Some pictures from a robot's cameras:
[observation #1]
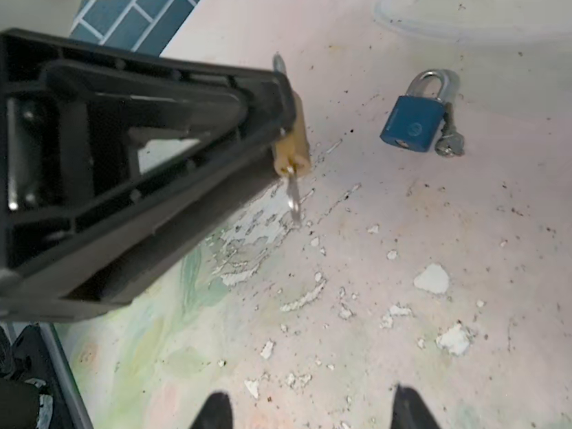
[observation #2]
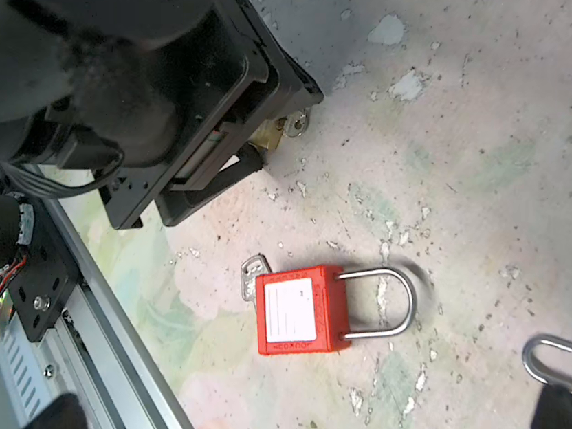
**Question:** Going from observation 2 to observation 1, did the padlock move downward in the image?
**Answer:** no

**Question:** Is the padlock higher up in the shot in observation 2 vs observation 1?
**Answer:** no

